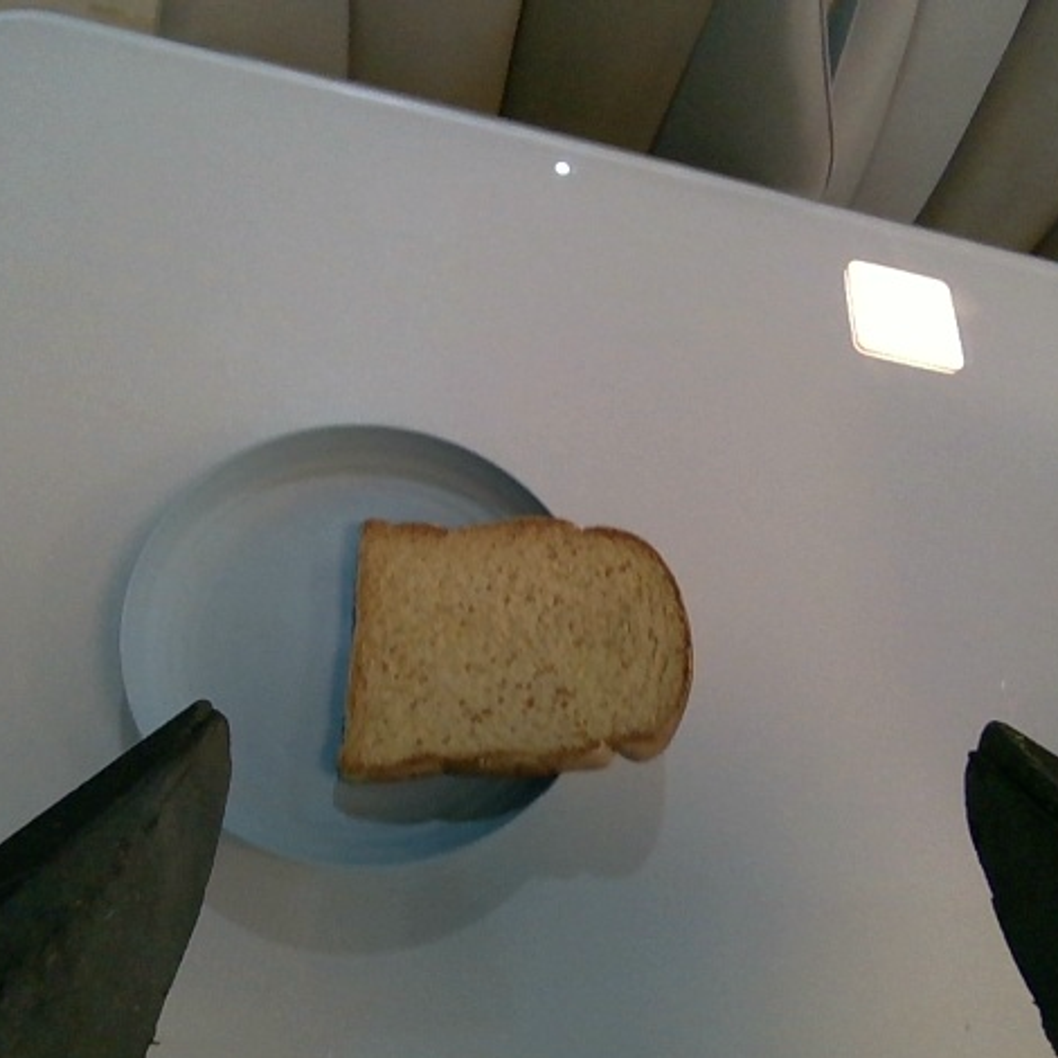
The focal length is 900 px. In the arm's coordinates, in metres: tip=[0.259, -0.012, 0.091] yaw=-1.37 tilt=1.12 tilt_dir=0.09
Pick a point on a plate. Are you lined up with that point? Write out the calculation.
Plate: pixel (239, 586)
Spot straight below the gripper: (357, 1016)
Error right in the image ~ -0.068 m
Error up in the image ~ 0.165 m
Image right, in the arm's axes = (cos(yaw), sin(yaw)) = (cos(-1.37), sin(-1.37)) = (0.199, -0.980)
Image up, in the arm's axes = (-sin(yaw), cos(yaw)) = (0.980, 0.199)
Move = error right * image right + error up * image up = -0.068 * (0.199, -0.980) + 0.165 * (0.980, 0.199) = (0.148, 0.099) m
Goal = tip + move = (0.259, -0.012) + (0.148, 0.099) = (0.407, 0.087) m
Distance to move = sqrt(0.148**2 + 0.099**2) = 0.178 m
Lined up (within 0.02 m)? 0.178 >= 0.02, so no
